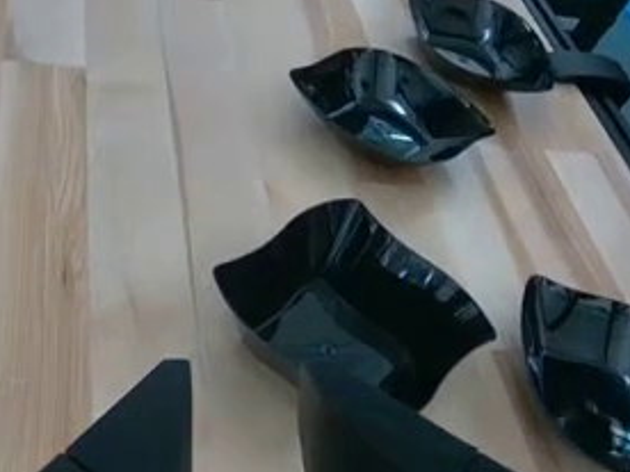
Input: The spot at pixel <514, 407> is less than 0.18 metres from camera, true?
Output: No.
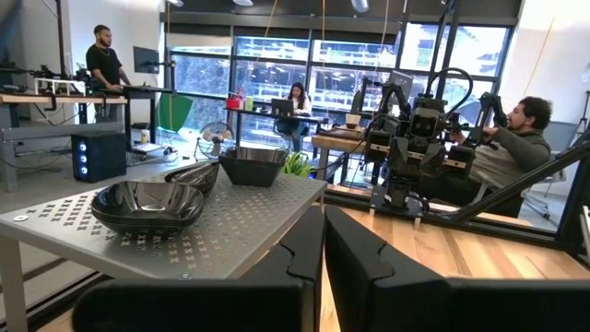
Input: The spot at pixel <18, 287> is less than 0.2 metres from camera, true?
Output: No.
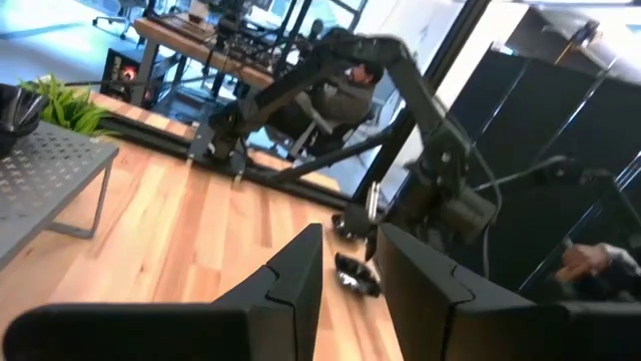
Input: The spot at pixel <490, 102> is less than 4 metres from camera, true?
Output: Yes.
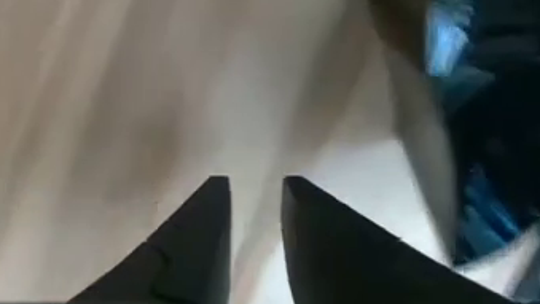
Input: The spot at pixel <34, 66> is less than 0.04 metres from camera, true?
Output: No.
